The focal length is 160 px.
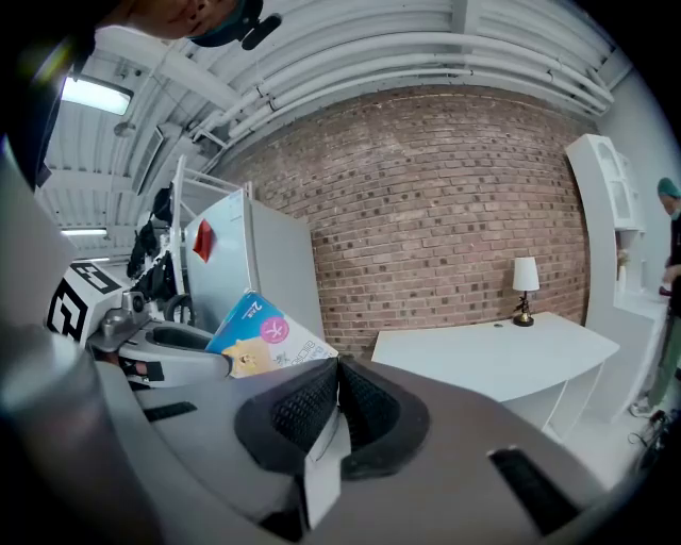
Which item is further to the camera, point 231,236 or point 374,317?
point 374,317

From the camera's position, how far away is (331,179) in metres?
0.975

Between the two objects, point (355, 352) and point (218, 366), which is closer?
point (218, 366)

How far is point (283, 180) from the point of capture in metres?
1.082

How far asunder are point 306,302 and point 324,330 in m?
0.345

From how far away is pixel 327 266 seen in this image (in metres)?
1.048

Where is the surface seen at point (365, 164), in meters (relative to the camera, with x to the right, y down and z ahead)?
(0.146, -0.706, 0.899)

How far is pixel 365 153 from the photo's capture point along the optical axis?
0.890 m

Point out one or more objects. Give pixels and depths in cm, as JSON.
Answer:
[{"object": "packet", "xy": [266, 336], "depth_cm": 14.5}]

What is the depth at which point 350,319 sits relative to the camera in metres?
1.041

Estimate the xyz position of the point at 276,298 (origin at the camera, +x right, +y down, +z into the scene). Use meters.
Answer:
(-0.272, 0.097, 0.625)

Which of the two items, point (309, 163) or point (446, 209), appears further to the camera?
point (309, 163)

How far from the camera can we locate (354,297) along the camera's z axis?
1015mm

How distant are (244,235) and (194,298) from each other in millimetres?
509

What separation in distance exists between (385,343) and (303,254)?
675mm

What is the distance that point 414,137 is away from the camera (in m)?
0.786

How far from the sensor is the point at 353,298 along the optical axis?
3.342 ft

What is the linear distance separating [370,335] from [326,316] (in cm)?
33.0
